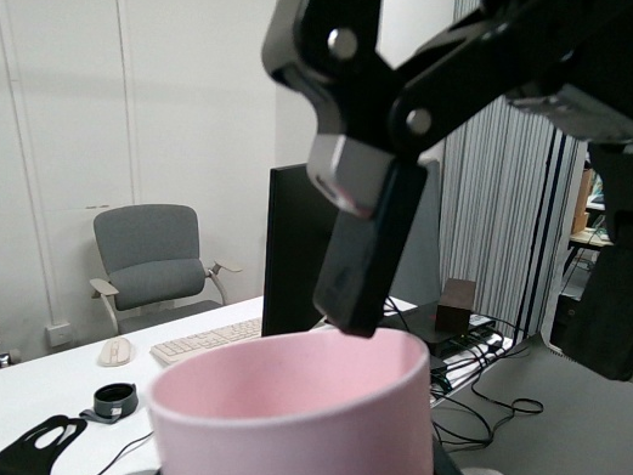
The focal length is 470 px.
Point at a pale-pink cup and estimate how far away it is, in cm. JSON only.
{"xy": [293, 436], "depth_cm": 8.8}
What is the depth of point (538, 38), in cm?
11.2
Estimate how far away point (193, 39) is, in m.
2.176
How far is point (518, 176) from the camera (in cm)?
134.9
